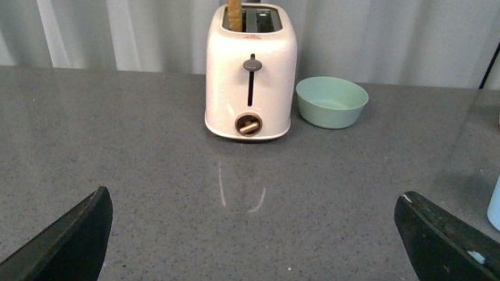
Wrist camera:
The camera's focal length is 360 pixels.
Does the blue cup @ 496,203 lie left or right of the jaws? Right, I think.
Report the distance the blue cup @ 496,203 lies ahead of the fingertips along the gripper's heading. Something like 23.2 centimeters.
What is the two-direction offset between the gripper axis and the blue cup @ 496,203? Move the gripper 31.3 centimeters to the right and 21.2 centimeters down.
